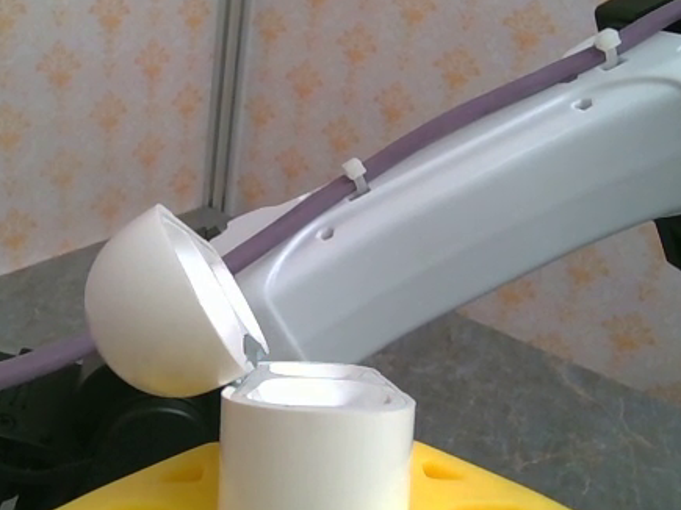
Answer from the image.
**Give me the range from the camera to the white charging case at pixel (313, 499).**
About 0.056 metres.

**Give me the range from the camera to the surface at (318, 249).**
About 0.200 metres.

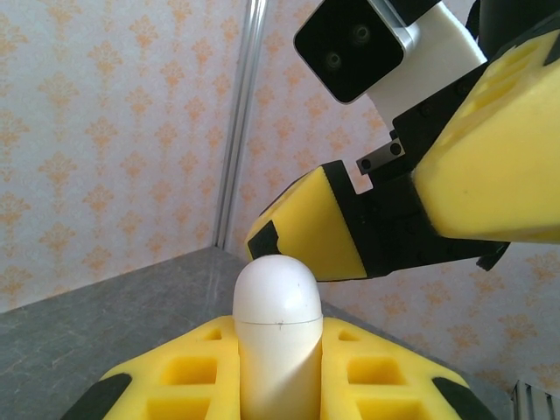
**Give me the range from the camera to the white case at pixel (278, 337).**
About 0.072 metres.

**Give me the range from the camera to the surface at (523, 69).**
About 0.077 metres.

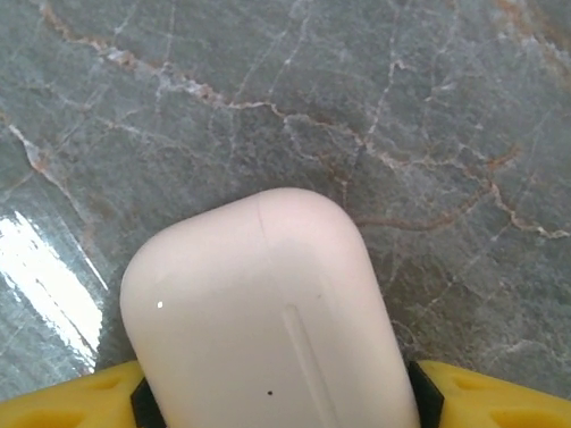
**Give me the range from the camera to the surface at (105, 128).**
About 0.086 metres.

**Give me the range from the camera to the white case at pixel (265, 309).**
About 0.069 metres.

